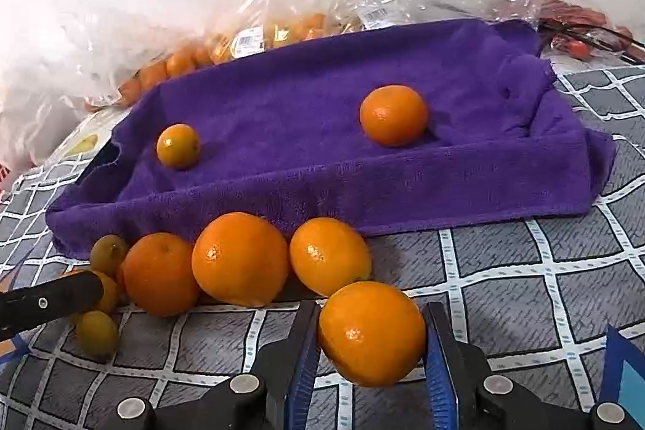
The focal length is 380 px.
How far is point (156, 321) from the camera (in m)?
0.163
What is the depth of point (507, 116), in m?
0.218
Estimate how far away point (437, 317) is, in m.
0.104
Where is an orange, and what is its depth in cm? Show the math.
Pixel: (372, 331)
Opposite edges: (333, 364), (411, 301)
Apparent size = √((411 - 333)² + (364 - 301)²) = 100 px
Physical size ≈ 2.9 cm
Distance = focal length × physical size / apparent size = 380 × 2.9 / 100 = 11.0 cm
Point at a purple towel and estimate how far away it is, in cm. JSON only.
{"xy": [287, 154], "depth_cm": 24.1}
